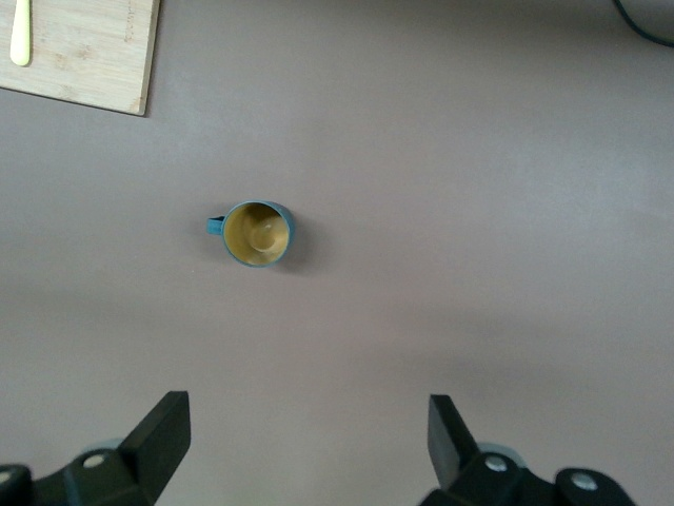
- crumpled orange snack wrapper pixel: crumpled orange snack wrapper not found
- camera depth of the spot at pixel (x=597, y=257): 59.0 cm
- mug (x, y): (x=256, y=233)
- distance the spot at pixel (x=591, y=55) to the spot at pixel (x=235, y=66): 48.7 cm
